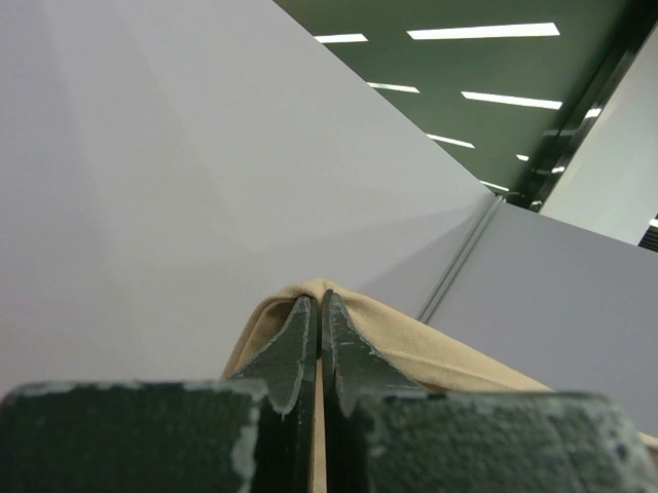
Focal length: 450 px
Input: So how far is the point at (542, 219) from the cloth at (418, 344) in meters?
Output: 1.130
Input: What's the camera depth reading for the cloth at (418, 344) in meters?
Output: 0.175
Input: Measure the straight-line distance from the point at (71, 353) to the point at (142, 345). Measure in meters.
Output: 0.124
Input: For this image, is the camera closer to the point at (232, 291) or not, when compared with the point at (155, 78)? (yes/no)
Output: no
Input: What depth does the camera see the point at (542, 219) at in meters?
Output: 1.170
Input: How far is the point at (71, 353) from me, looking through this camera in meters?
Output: 0.816
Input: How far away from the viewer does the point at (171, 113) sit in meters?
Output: 0.767
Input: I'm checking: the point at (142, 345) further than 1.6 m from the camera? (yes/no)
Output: no
